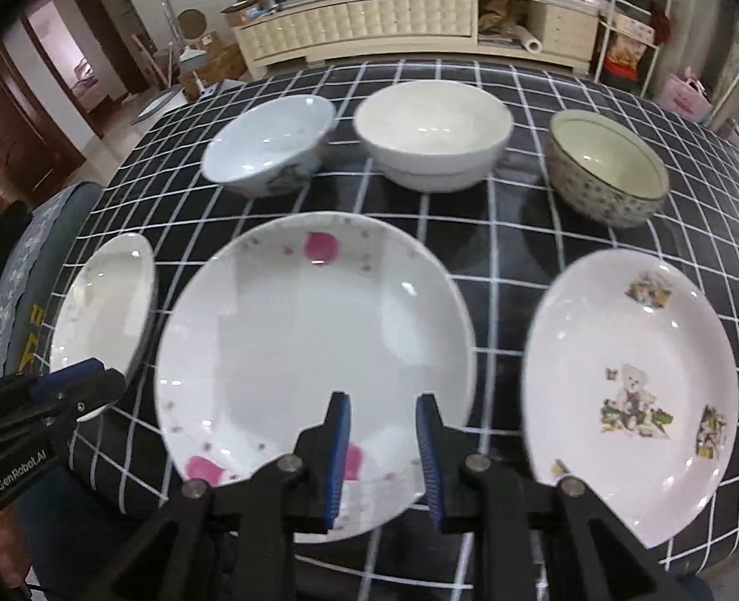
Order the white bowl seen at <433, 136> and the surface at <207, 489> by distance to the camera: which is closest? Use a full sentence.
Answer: Between the white bowl seen at <433, 136> and the surface at <207, 489>, the one that comes first in depth is the surface at <207, 489>.
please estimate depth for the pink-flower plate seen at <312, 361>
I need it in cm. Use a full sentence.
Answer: Looking through the camera, the pink-flower plate seen at <312, 361> is about 18.8 cm away.
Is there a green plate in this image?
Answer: nope
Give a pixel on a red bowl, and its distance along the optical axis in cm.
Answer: No red bowl in view, so I can't say.
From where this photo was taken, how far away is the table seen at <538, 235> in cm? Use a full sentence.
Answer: From where the picture was taken, the table seen at <538, 235> is about 20.6 cm away.
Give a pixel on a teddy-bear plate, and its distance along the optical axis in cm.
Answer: <627, 382>, 14.4 cm
